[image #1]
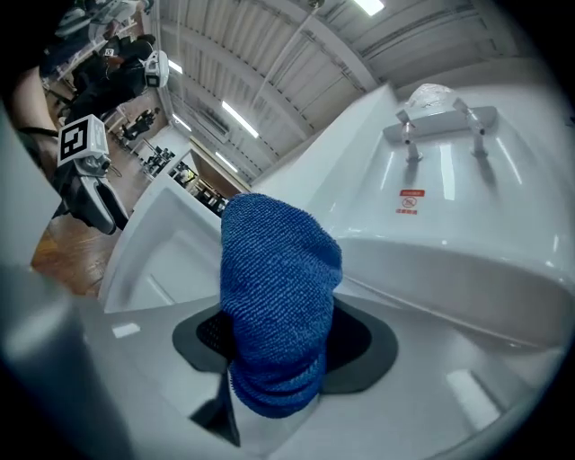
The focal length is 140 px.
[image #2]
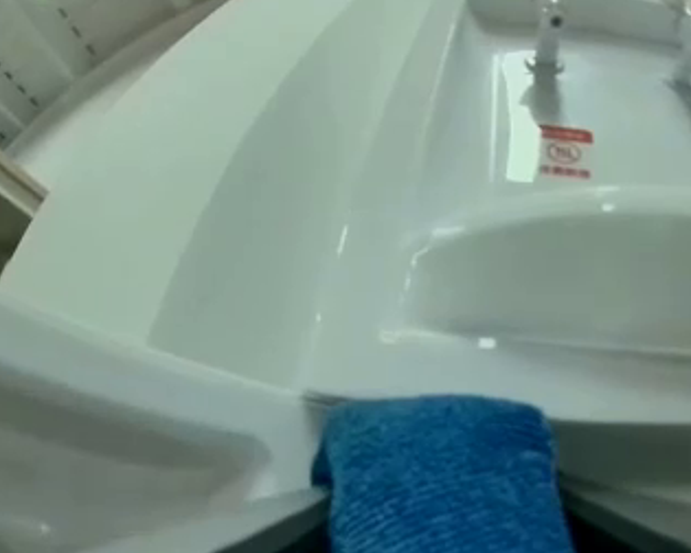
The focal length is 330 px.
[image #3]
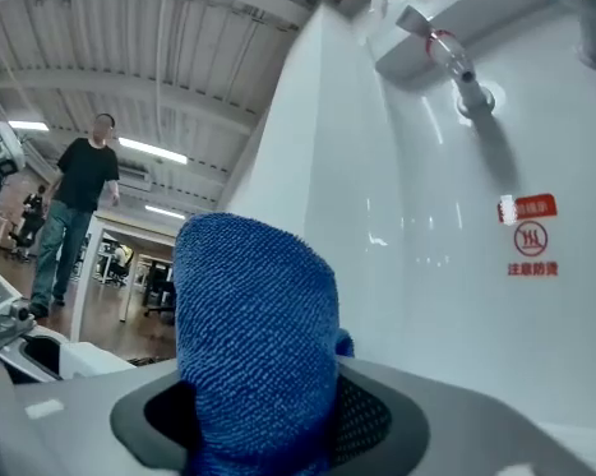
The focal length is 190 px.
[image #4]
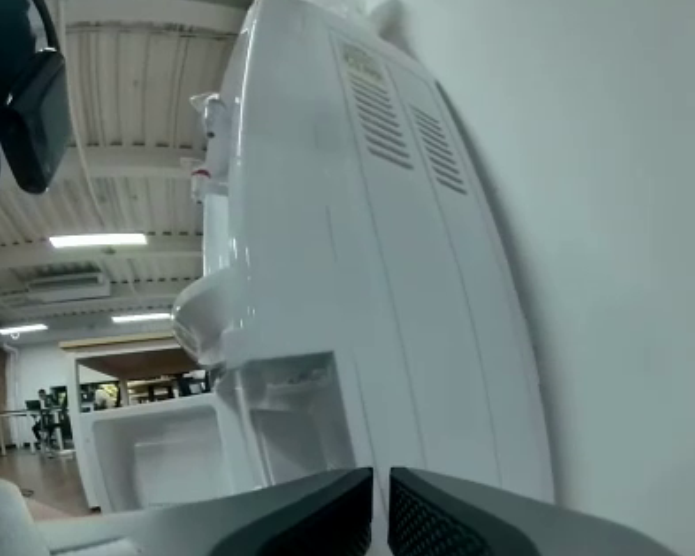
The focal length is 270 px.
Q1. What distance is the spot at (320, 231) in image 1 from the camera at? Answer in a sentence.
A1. Along the camera's viewing axis, the spot at (320, 231) in image 1 is 0.078 m out.

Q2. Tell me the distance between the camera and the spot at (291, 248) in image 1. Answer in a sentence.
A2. The spot at (291, 248) in image 1 is at a depth of 0.068 m.

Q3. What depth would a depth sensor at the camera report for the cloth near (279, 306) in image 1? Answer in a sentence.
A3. The distance between the camera and the cloth near (279, 306) in image 1 comes out to 0.058 m.

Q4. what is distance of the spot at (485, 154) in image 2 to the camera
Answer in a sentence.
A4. Looking through the camera, the spot at (485, 154) in image 2 is about 0.170 m away.

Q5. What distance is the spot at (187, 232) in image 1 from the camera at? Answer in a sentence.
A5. Measured from the camera, the spot at (187, 232) in image 1 is 0.190 m away.

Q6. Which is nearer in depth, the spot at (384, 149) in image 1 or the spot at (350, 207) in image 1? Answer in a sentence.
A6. Looking at the spot at (384, 149) in image 1 and the spot at (350, 207) in image 1, what sits nearer the lens is the spot at (350, 207) in image 1.

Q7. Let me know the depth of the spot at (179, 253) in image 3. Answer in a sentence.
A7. Measured from the camera, the spot at (179, 253) in image 3 is 0.067 m away.

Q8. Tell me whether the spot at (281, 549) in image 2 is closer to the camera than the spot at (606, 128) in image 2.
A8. yes

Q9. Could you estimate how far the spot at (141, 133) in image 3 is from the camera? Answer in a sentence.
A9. The spot at (141, 133) in image 3 is at a depth of 2.638 m.

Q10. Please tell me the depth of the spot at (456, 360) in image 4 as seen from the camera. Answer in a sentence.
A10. Seen from the camera, the spot at (456, 360) in image 4 lies at a depth of 0.157 m.

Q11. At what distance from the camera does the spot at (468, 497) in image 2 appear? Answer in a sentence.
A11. From the look of it, the spot at (468, 497) in image 2 is 0.059 m from the camera.

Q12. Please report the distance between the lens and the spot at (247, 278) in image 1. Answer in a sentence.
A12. In camera coordinates, the spot at (247, 278) in image 1 has a depth of 0.060 m.

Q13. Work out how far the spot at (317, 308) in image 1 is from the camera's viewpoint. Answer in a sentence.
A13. The z-distance from the camera to the spot at (317, 308) in image 1 is 0.064 m.

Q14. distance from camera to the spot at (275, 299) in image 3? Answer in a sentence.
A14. Looking through the camera, the spot at (275, 299) in image 3 is about 0.066 m away.

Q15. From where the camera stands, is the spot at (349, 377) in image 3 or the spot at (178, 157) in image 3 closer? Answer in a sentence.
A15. Comparing how far the spot at (349, 377) in image 3 and the spot at (178, 157) in image 3 are from the camera, the nearer is the spot at (349, 377) in image 3.

